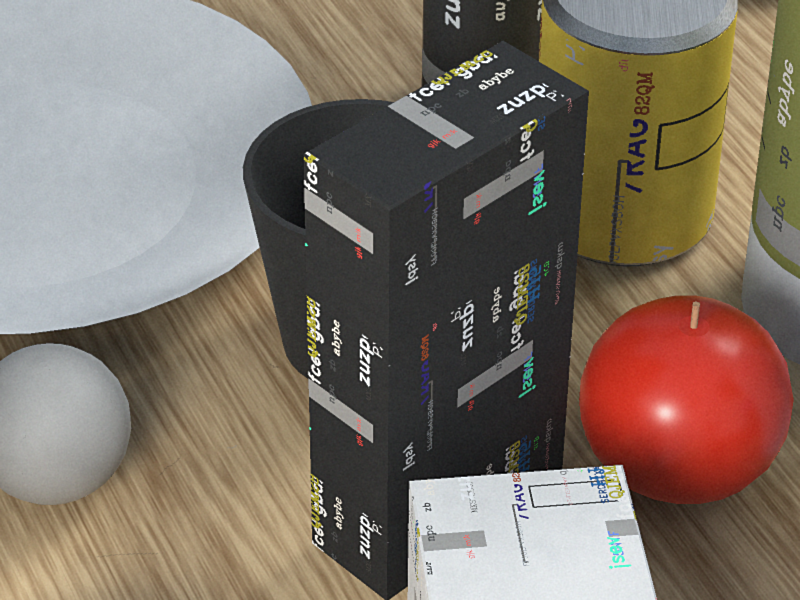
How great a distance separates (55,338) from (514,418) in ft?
0.658

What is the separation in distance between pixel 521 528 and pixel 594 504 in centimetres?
2.6

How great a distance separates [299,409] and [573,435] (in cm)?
10.2

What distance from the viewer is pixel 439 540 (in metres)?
0.790

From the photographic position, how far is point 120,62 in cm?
108.7

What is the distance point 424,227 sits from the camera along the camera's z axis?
2.520 ft

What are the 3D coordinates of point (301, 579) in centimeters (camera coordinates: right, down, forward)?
(-3.4, 9.7, 87.1)

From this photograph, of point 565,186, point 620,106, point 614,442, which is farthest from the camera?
point 620,106

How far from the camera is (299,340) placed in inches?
36.75

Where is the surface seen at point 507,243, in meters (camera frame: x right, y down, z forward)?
(0.034, -0.018, 0.806)

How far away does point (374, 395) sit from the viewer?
2.644ft

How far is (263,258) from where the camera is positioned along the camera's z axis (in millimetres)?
922

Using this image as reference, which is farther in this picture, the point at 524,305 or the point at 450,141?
the point at 524,305

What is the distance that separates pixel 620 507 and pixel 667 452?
0.063 meters

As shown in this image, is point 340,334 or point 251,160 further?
point 251,160

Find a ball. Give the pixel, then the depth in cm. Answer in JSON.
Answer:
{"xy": [59, 424], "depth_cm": 86.1}

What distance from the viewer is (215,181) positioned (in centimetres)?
102.8

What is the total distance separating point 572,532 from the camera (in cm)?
79.4
